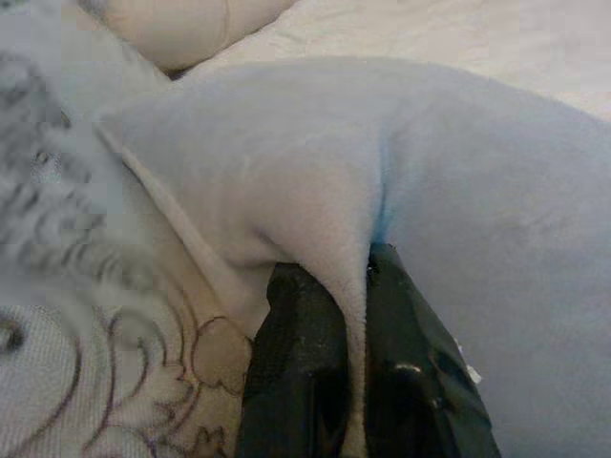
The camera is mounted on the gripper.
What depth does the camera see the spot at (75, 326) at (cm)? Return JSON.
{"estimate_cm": 9.8}

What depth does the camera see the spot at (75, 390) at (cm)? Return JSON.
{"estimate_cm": 8.7}

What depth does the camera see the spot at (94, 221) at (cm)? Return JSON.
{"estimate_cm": 14.0}

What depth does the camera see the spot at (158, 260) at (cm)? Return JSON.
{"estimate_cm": 13.2}

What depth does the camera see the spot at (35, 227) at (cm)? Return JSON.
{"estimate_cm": 12.3}

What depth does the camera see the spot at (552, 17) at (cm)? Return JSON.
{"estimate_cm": 49.0}

